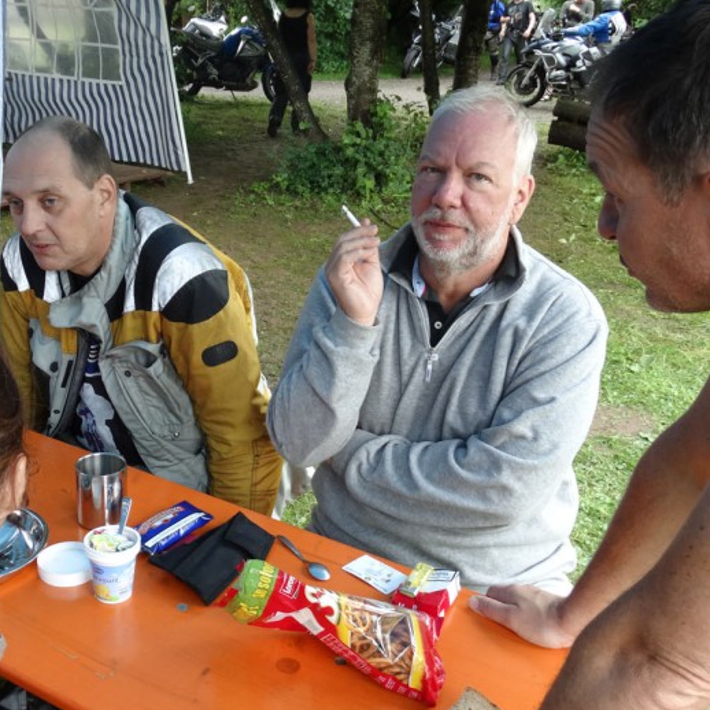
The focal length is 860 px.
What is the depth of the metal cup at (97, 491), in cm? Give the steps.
Edge pixels: (100, 452), (100, 527)
Actual size ≈ 16.4 cm
Size in the image = 527 - 452 = 75 px
Depth = focal length × actual size / size in the image = 860 × 16.4 / 75 = 188.1 cm
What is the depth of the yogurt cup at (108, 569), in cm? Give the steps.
Edge pixels: (111, 525), (111, 604)
Actual size ≈ 15.0 cm
Size in the image = 604 - 525 = 79 px
Depth = focal length × actual size / size in the image = 860 × 15.0 / 79 = 163.3 cm
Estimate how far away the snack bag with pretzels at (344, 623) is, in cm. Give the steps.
Edge pixels: (234, 580), (445, 675)
Actual size ≈ 38.5 cm
Size in the image = √((445 - 234)² + (675 - 580)²) = 231 px
Depth = focal length × actual size / size in the image = 860 × 38.5 / 231 = 143.3 cm
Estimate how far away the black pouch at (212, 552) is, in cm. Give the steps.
Edge pixels: (180, 583), (251, 520)
Actual size ≈ 19.1 cm
Size in the image = √((251 - 180)² + (583 - 520)²) = 95 px
Depth = focal length × actual size / size in the image = 860 × 19.1 / 95 = 172.9 cm
